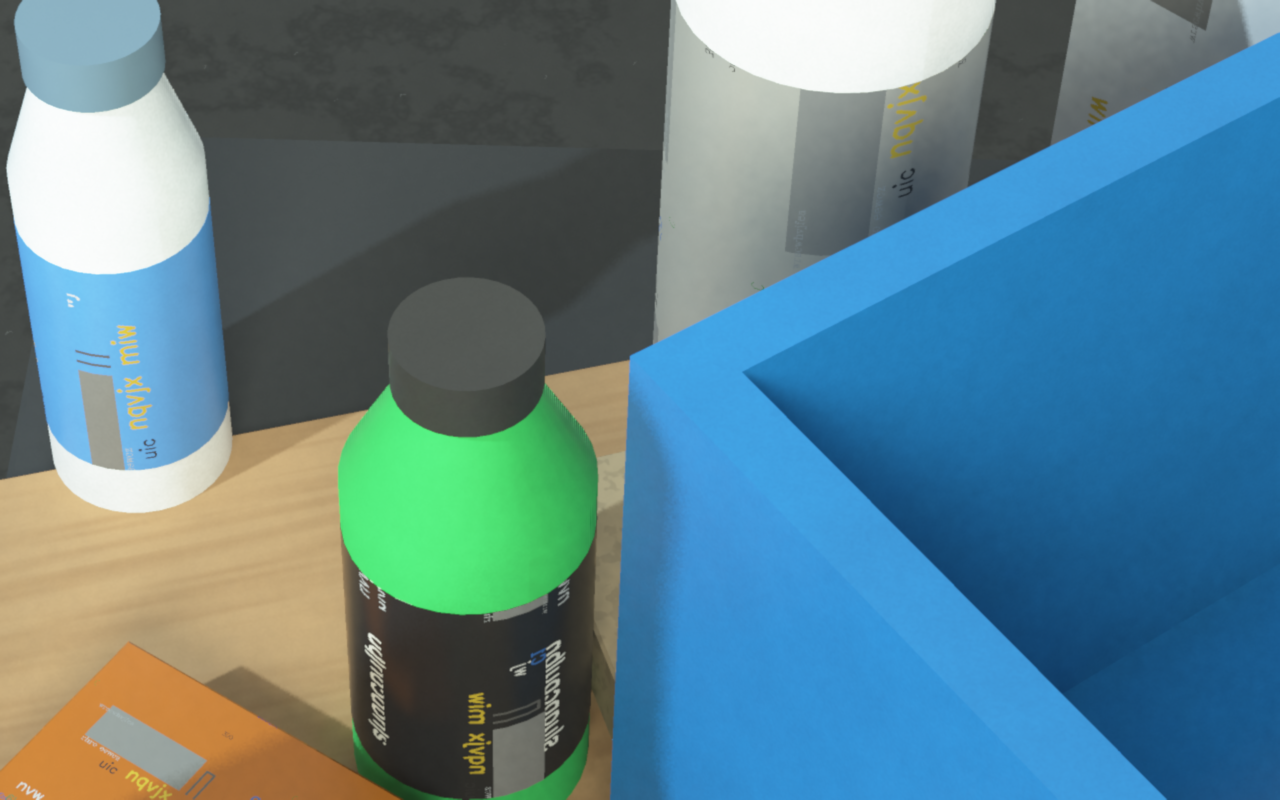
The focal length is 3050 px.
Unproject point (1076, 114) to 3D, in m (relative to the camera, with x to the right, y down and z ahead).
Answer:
(0.107, -0.070, 0.751)

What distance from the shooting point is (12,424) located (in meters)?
1.662

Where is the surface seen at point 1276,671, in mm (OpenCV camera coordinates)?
(145, 62, 693)

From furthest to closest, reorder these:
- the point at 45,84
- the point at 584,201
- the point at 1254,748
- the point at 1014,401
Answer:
the point at 584,201 > the point at 1254,748 > the point at 45,84 > the point at 1014,401

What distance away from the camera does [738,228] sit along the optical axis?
66.7 cm

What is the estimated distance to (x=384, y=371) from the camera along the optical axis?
75.5 cm

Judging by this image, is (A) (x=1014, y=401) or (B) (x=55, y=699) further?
(B) (x=55, y=699)

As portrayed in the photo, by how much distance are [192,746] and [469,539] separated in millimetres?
91

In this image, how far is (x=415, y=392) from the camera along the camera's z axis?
57.5cm

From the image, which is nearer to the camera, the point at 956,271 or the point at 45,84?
the point at 956,271

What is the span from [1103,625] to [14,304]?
45.12 inches

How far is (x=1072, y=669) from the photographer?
2.238 feet

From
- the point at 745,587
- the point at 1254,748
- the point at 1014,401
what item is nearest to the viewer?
the point at 745,587

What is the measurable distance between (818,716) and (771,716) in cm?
1.8

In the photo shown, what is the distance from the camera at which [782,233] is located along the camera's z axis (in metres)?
0.662

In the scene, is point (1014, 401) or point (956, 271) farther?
point (1014, 401)

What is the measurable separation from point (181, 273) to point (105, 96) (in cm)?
5.3

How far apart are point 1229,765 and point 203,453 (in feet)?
0.805

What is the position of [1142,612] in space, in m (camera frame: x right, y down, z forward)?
(0.113, 0.048, 0.686)

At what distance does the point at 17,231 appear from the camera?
668 millimetres

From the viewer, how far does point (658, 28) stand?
190.4cm

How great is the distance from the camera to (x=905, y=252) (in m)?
0.543

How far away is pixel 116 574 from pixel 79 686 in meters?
0.033
